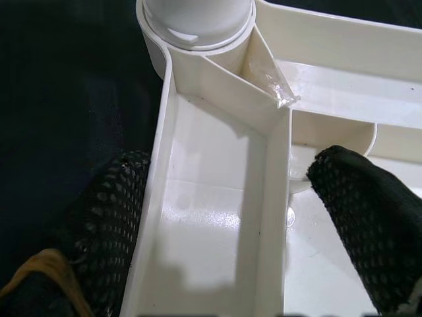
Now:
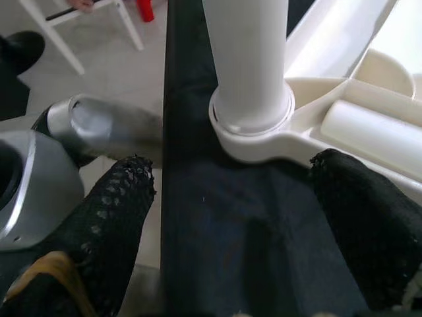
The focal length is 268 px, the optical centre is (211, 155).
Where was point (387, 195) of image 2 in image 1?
on the gripper
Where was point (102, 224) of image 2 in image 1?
on the gripper
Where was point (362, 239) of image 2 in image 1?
on the gripper
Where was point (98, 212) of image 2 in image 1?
on the gripper
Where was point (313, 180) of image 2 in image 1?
on the gripper
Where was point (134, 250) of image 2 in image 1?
on the gripper
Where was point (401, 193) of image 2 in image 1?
on the gripper
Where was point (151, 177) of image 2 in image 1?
on the gripper
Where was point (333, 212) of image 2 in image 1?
on the gripper
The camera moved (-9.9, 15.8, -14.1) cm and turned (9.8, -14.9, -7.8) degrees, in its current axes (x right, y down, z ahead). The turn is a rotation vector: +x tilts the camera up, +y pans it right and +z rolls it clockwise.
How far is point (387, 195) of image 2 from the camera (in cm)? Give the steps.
Match in image 1: it moves with the camera, so can't triangulate
Depth ~ 6.7 cm
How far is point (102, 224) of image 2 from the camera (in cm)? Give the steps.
Match in image 1: it moves with the camera, so can't triangulate
Depth ~ 6.4 cm
